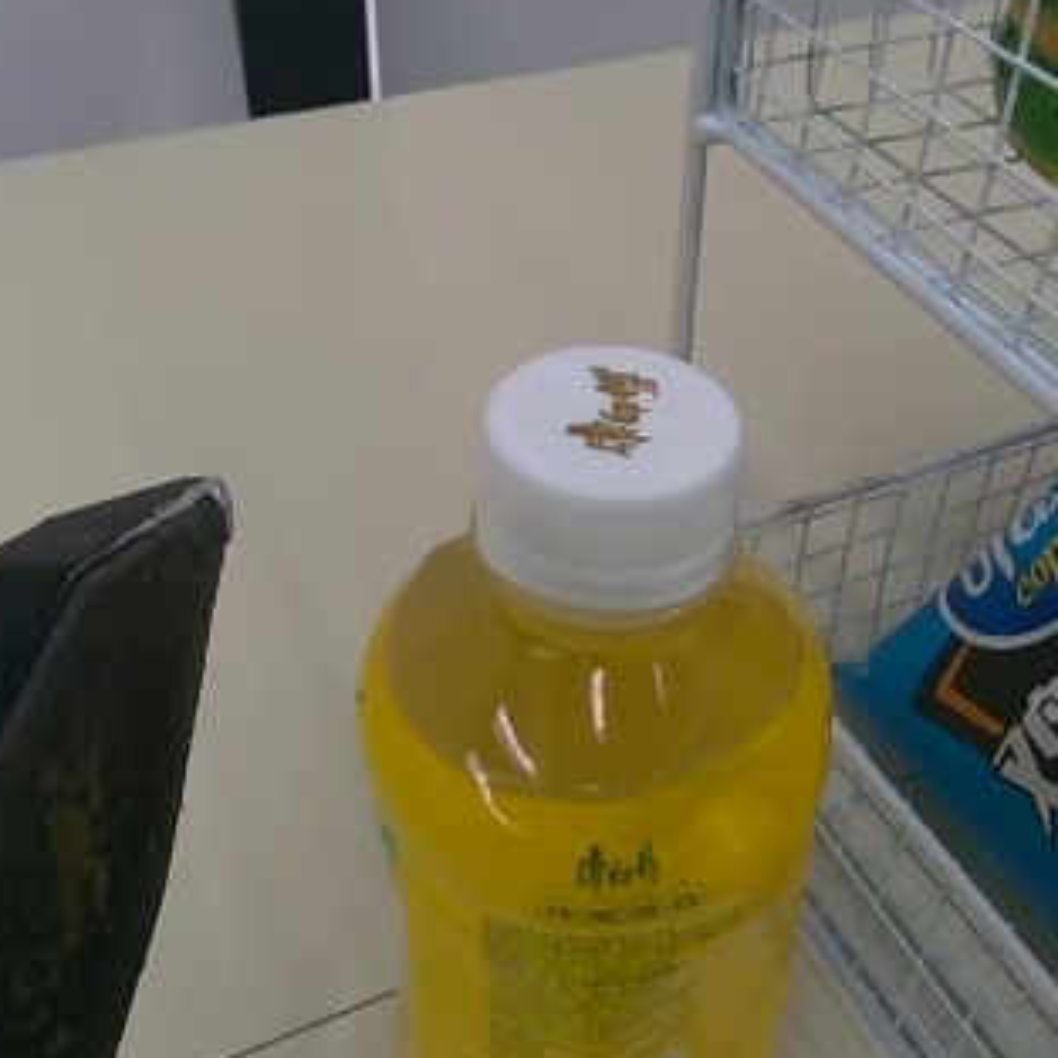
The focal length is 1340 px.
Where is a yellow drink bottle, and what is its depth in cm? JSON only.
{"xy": [589, 833], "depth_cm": 15.5}
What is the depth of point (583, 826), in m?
0.155
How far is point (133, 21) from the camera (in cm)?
66.9
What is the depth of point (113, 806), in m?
0.077
